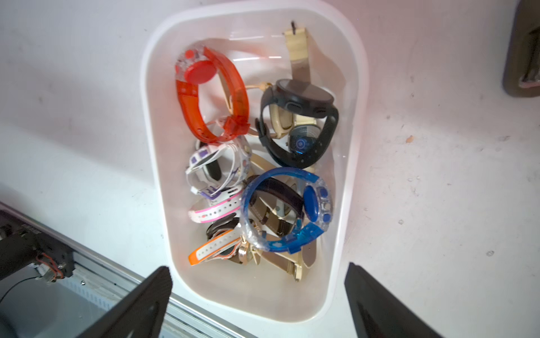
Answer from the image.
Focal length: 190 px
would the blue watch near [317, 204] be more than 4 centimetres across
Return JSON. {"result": true}
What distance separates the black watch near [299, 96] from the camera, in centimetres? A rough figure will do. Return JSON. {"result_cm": 13}
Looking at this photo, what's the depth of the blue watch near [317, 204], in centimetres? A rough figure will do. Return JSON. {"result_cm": 15}
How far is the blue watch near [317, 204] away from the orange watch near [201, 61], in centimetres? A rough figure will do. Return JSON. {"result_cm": 14}
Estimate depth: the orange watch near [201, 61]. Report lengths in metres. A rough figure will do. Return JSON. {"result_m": 0.15}
